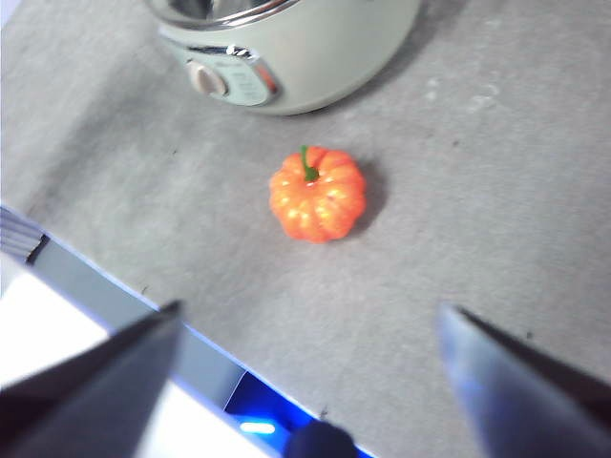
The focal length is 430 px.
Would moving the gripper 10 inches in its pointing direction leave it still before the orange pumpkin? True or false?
False.
